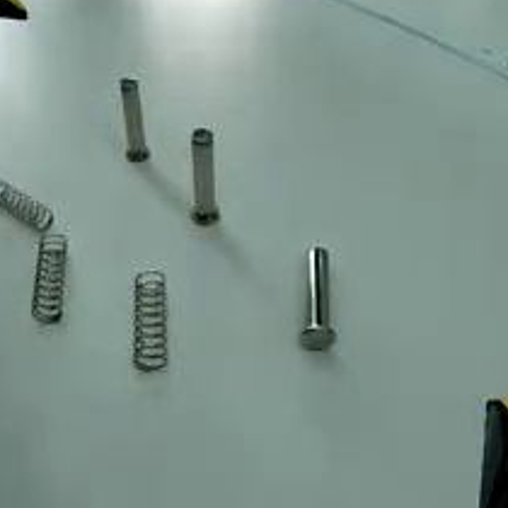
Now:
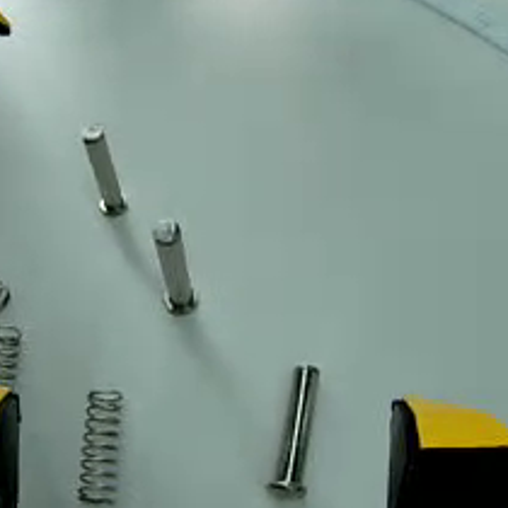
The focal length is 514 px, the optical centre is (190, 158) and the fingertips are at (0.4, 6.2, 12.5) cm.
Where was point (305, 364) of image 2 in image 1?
[315, 246]
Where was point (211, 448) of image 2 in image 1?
[245, 318]
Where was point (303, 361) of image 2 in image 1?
[314, 245]
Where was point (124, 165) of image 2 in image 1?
[146, 119]
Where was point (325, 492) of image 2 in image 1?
[345, 344]
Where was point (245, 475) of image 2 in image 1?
[276, 337]
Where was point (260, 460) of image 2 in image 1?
[287, 325]
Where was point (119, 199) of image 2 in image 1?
[143, 147]
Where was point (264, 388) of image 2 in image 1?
[285, 273]
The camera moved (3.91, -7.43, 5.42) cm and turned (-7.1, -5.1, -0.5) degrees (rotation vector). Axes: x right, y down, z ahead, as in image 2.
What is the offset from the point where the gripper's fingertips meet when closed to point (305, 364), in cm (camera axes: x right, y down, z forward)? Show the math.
In image 1: (315, 246)
Lens distortion: significant, but it mostly cancels in the depth
Corrected for the turn = (315, 246) rotated by (7.1, 5.1, 0.5) degrees = (362, 184)
Parallax in y = 184 - 364 = -180 px
Pixels from centre = 184 - 158 = 26 px
Depth = (focal length * move down - pixels from centre * move ahead) / parallax = (514 * (-7.43) - 26 * 5.42) / (-180) = (-3819.02 - 140.92) / (-180) = -3959.94 / (-180) = 22.0 cm
Right of the camera ~ 5.3 cm
Down from the camera ~ 9.5 cm
From the fingertips = (right, down, depth) - fingertips = (5.3, 9.5, 22.0) - (0.4, 6.2, 12.5) = (4.9, 3.3, 9.5) cm
Would closing now pinch that exact spot? no
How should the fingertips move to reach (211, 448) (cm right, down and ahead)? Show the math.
In image 1: (245, 318)
Lens distortion: too large to triangulate
Depth by eye ~ 19.3 cm
Right of the camera ~ 0.9 cm
Down from the camera ~ 12.3 cm
From the fingertips = (right, down, depth) - fingertips = (0.9, 12.3, 19.3) - (0.4, 6.2, 12.5) = (0.5, 6.1, 6.8) cm
Would closing now pinch that exact spot? no
